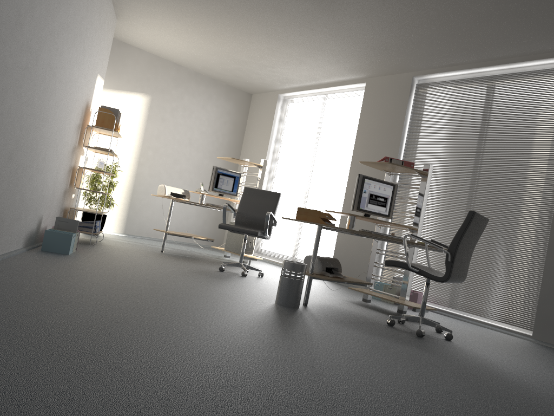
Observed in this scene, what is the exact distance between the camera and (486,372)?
2.97 meters

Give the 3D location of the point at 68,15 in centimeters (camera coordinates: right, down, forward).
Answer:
(-181, -167, 419)

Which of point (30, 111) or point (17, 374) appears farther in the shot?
point (30, 111)

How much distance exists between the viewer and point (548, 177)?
4960mm

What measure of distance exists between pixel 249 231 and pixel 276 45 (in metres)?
2.64

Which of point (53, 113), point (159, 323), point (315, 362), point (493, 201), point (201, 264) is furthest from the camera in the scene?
point (201, 264)

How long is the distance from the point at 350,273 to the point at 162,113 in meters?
4.09

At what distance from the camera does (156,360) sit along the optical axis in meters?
2.01

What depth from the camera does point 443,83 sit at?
6.08m

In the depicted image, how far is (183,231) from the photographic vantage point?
8.49 metres

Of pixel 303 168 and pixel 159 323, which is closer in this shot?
pixel 159 323

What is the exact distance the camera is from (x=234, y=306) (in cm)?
355

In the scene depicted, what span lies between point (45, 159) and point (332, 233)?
4071 millimetres

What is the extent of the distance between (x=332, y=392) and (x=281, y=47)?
209 inches

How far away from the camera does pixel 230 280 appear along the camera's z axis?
4925 mm

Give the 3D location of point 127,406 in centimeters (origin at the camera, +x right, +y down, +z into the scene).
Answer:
(-47, 63, 152)

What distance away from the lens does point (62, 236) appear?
4.50 metres

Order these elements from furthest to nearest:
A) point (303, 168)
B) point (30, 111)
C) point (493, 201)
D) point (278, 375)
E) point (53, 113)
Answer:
point (303, 168) > point (493, 201) > point (53, 113) > point (30, 111) > point (278, 375)

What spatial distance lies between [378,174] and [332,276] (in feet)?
8.61

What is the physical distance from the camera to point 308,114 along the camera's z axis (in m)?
8.11

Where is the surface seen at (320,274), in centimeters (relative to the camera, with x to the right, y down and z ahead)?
(39, 61, 435)

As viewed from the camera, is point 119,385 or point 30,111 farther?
point 30,111

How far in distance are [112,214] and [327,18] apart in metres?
4.53
